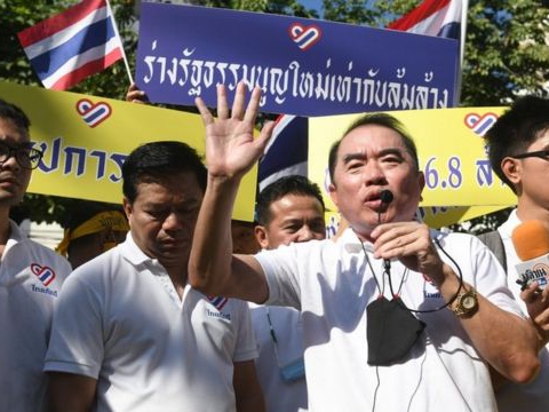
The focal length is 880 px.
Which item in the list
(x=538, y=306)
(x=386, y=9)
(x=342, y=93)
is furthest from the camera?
(x=386, y=9)

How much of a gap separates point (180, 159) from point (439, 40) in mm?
2672

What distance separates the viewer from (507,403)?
10.1 feet

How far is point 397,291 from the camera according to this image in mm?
2680

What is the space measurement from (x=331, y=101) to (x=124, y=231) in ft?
4.89

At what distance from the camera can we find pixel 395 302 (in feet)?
8.45

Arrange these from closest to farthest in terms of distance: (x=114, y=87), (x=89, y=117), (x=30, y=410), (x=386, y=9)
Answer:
1. (x=30, y=410)
2. (x=89, y=117)
3. (x=114, y=87)
4. (x=386, y=9)

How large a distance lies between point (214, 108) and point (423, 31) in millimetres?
1641

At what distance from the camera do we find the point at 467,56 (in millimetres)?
16762

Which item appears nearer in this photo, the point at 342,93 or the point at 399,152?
the point at 399,152

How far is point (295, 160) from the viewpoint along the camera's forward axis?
610cm

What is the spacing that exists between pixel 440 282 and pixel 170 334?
42.4 inches

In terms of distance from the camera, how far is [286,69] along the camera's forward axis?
5.36 m

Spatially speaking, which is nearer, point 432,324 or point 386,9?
point 432,324

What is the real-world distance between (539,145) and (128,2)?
465 inches

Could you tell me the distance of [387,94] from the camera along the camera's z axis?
5.52m

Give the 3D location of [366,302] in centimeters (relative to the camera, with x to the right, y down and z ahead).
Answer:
(28, 29, 266)

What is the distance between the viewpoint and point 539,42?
56.6ft

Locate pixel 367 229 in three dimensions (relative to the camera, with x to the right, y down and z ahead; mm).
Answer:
(293, 74, 2768)

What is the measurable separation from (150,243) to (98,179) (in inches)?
54.6

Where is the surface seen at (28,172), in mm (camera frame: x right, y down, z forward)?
(-956, -131, 3421)

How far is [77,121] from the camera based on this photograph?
4615mm

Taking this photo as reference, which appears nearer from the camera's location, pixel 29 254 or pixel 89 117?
pixel 29 254
